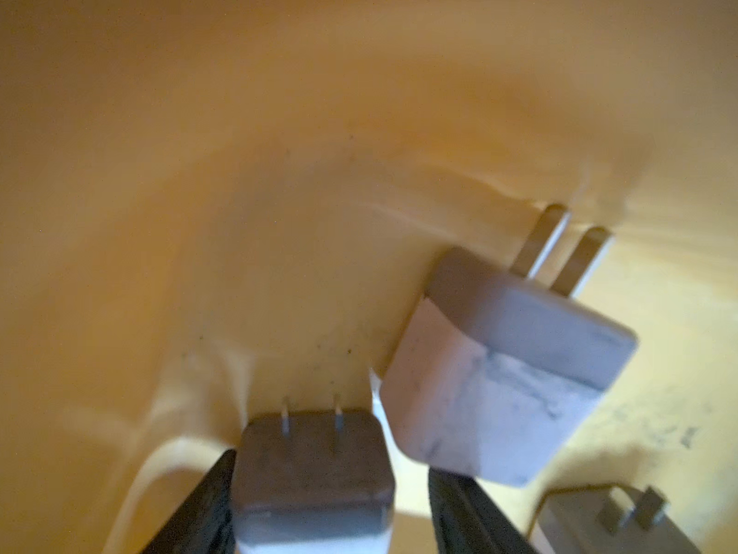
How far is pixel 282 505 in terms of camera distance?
2.67 inches

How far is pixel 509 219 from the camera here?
0.084 meters

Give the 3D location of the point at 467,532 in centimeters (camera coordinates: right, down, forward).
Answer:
(2.1, 5.2, 6.9)

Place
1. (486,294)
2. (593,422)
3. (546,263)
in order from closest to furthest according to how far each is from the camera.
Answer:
1. (486,294)
2. (546,263)
3. (593,422)

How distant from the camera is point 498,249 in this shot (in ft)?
0.281

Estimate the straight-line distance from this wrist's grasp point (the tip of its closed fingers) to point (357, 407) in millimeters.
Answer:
16

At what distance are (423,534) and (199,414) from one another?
100 mm

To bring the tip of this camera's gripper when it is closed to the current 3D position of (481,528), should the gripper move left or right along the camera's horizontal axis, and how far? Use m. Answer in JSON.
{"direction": "right", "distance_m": 0.033}

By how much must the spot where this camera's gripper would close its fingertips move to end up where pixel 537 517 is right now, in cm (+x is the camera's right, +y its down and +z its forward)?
(7.5, 3.5, 3.3)

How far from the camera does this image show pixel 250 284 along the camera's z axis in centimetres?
7.5

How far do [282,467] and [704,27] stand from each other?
13.3 centimetres

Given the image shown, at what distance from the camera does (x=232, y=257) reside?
0.237ft

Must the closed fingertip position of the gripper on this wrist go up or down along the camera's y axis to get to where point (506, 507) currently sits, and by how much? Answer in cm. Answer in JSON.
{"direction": "down", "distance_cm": 3.1}

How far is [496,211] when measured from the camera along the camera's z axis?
82mm

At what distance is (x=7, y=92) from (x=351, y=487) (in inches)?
4.14

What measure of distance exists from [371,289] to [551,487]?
10.8cm

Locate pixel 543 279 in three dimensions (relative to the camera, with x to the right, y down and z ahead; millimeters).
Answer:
(47, 1, 91)

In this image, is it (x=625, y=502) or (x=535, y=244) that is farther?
(x=625, y=502)

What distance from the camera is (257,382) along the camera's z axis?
8.6 centimetres

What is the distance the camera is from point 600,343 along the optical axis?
7.1 cm

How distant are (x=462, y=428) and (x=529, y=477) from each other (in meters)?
0.025

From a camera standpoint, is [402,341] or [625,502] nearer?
[402,341]

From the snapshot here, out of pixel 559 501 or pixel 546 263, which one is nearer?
pixel 546 263

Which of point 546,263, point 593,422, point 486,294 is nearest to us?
point 486,294

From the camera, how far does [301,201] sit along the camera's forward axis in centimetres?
7.1

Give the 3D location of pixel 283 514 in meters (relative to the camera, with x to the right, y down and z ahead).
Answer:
(-0.020, 0.050, 0.068)

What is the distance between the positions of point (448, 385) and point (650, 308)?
7.6 centimetres
